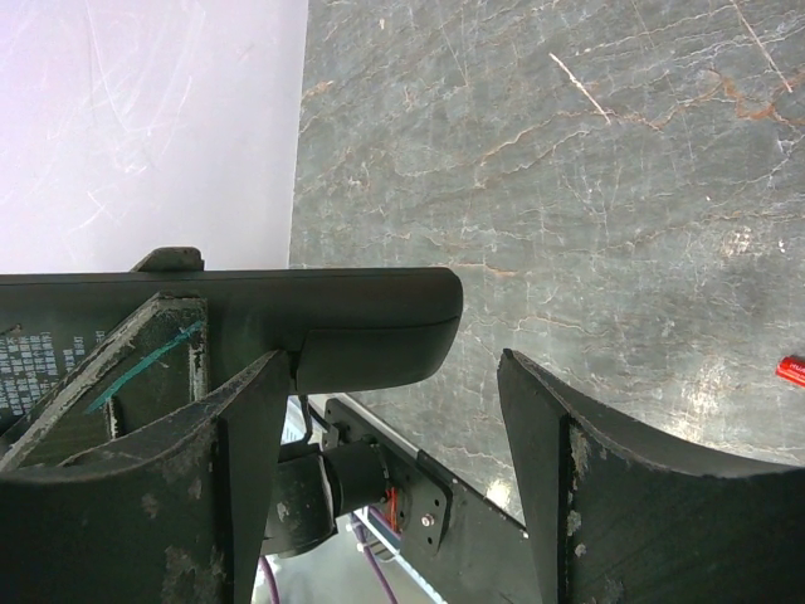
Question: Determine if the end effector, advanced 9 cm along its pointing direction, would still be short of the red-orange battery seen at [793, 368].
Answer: nope

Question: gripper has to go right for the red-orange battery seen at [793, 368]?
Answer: yep

